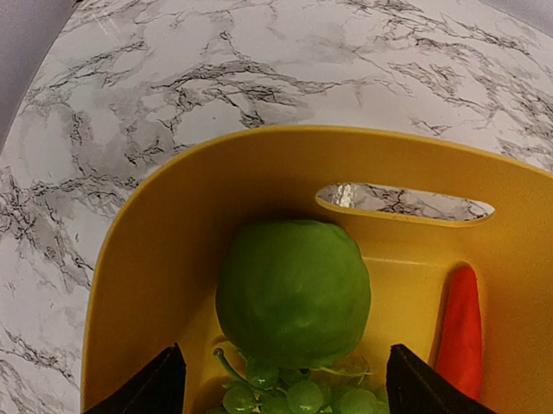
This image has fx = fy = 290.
If the robot picked up the orange-red carrot, it would carry it to the lumpy green pepper by moving it to the left in the frame.
The answer for where the orange-red carrot is vertically in the image relative to the lumpy green pepper is down.
